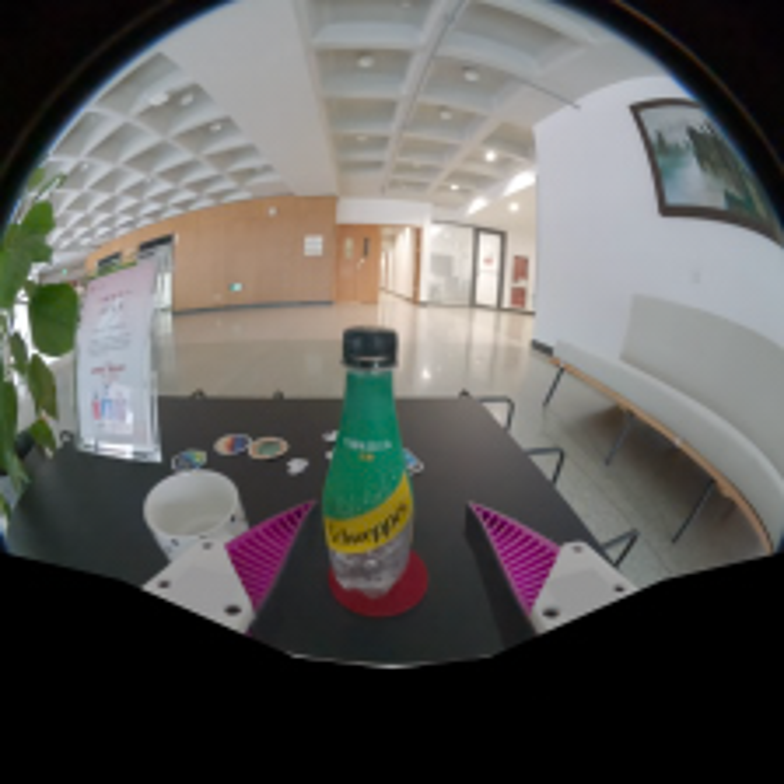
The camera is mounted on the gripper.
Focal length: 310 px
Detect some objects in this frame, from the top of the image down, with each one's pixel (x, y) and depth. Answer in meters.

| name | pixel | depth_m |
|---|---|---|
| wooden door | [358, 246] | 6.592 |
| round colorful sticker | [232, 442] | 0.431 |
| round colorful sticker | [267, 446] | 0.433 |
| round colorful sticker | [187, 460] | 0.368 |
| green plastic bottle | [365, 495] | 0.165 |
| white cup | [187, 509] | 0.217 |
| red round coaster | [411, 586] | 0.223 |

